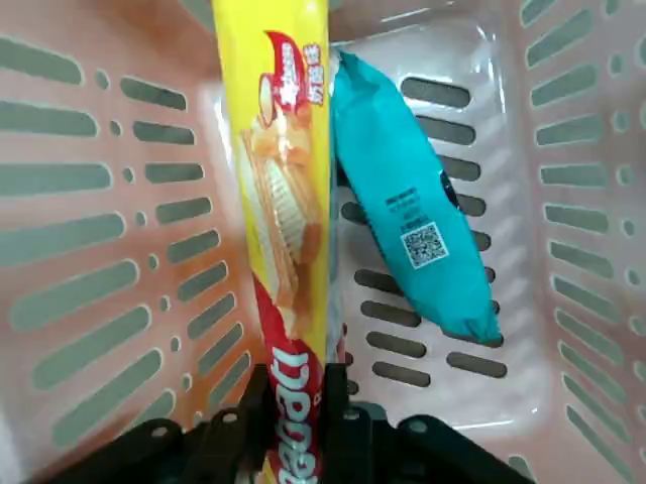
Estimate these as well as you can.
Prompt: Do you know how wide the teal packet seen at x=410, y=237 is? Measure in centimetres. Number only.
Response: 3.5

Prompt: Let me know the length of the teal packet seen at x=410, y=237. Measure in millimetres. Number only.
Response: 122

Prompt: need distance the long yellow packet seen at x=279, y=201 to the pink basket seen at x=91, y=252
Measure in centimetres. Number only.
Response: 6.4

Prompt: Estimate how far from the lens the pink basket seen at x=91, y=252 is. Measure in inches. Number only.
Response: 4.7

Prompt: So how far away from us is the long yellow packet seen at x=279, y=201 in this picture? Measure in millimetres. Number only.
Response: 100

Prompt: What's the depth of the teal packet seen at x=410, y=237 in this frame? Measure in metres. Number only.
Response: 0.158

